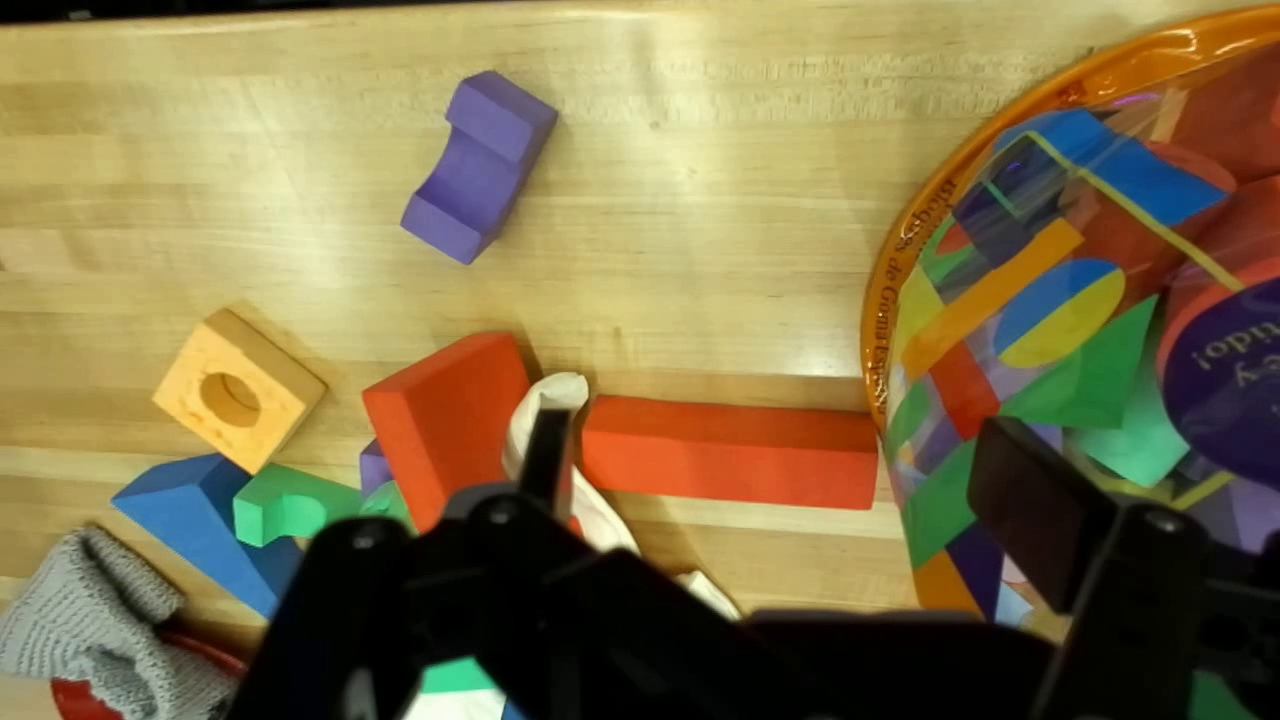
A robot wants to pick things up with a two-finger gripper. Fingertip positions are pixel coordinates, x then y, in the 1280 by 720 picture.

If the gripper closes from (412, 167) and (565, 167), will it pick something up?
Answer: Yes

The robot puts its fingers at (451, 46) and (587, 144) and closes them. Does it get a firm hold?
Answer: Yes

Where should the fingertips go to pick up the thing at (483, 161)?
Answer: [[432, 127], [543, 197]]

